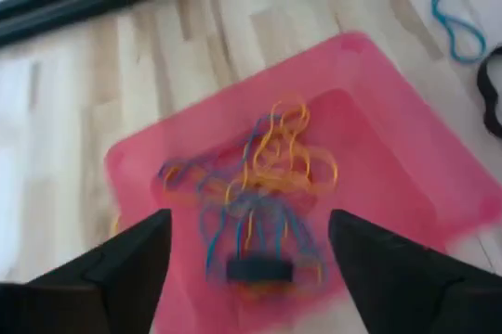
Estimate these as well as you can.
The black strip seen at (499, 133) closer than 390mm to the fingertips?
yes

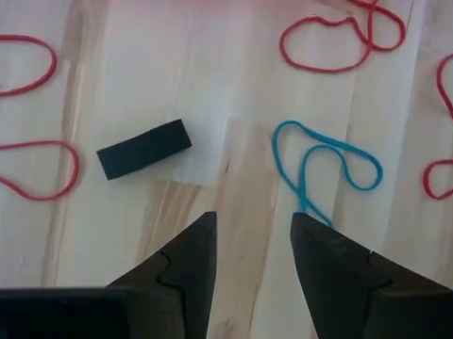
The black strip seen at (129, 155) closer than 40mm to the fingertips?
no

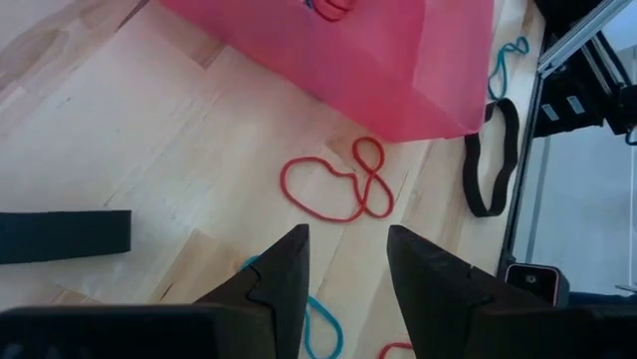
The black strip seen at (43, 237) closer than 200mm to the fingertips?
yes

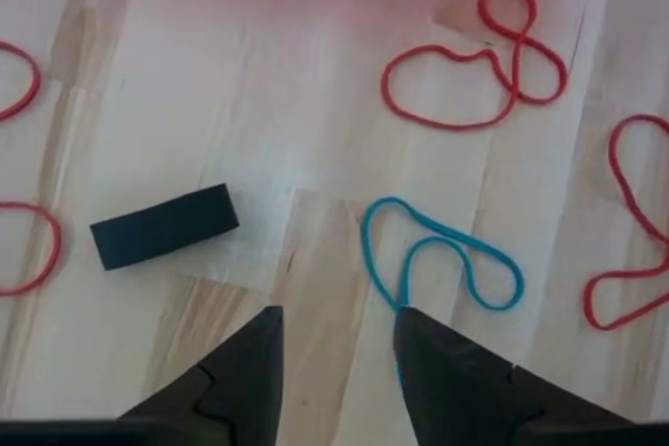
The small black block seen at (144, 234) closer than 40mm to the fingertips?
no

